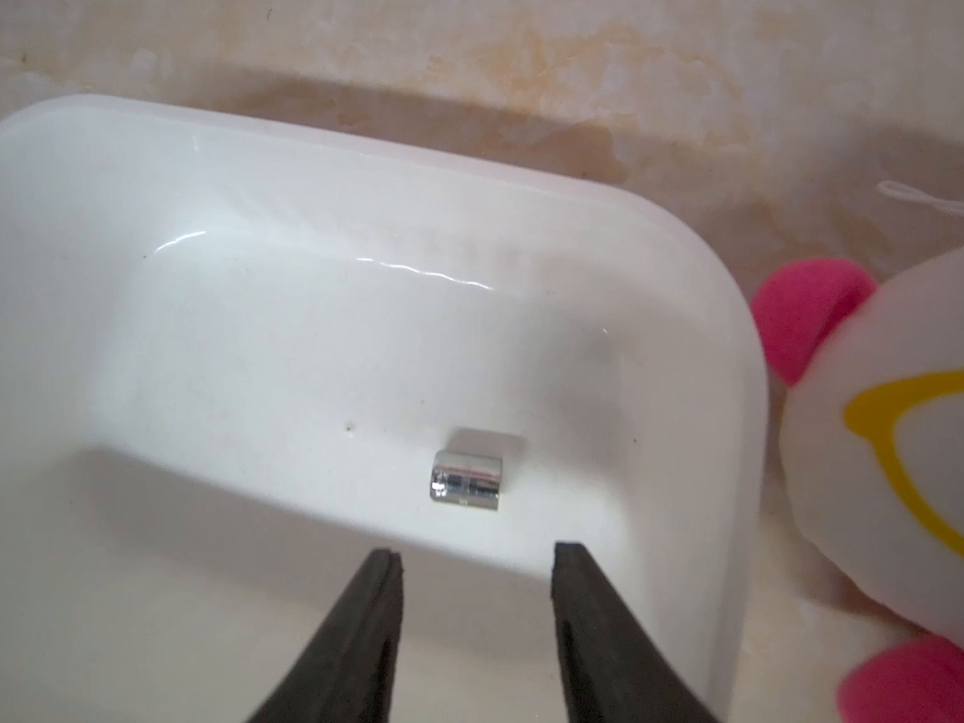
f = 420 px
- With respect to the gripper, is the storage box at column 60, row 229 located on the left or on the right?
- Left.
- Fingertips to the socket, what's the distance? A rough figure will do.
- 6 centimetres.
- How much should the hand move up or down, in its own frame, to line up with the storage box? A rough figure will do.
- Up: 5 centimetres.
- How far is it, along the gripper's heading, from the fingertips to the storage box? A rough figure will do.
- 10 centimetres.
